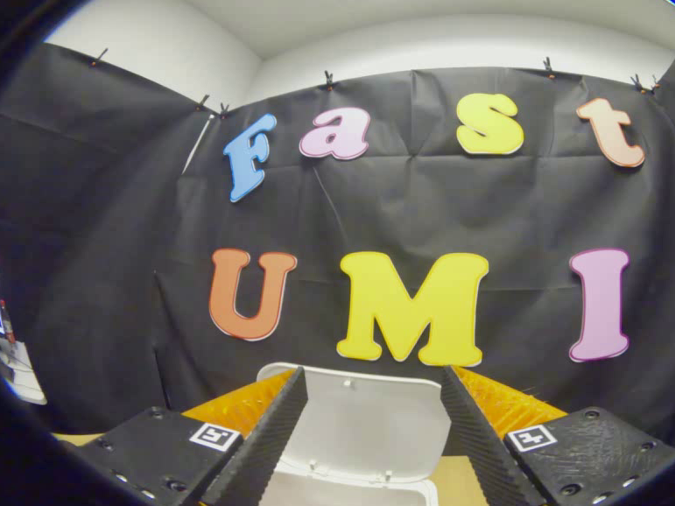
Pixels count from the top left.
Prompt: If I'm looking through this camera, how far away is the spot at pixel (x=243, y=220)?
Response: Approx. 89 centimetres.

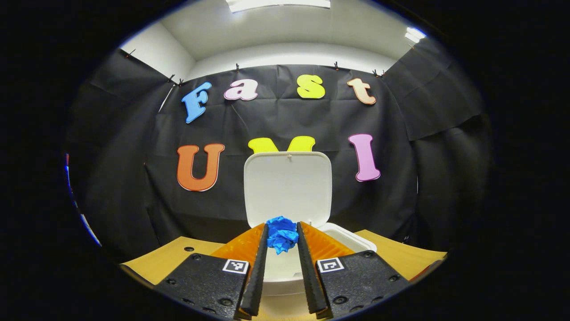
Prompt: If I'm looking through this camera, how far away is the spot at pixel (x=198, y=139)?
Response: Approx. 71 centimetres.

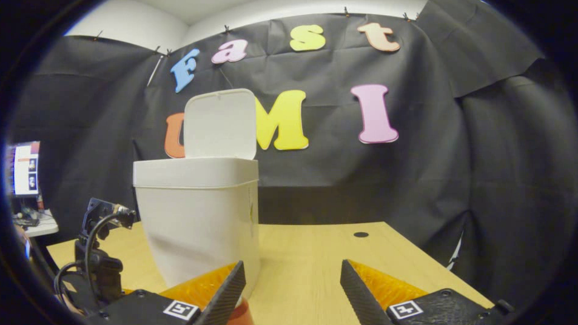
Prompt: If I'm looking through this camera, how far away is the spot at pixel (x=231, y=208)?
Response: Approx. 26 centimetres.

